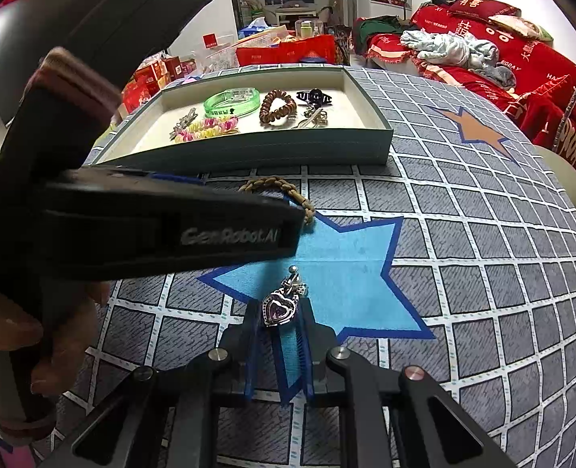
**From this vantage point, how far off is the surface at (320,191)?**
about 183mm

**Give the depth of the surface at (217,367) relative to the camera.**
about 66mm

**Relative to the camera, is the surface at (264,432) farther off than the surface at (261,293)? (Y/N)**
N

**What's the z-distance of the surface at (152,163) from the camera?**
about 190mm

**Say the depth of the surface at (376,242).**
about 151mm

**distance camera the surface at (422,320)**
about 118mm

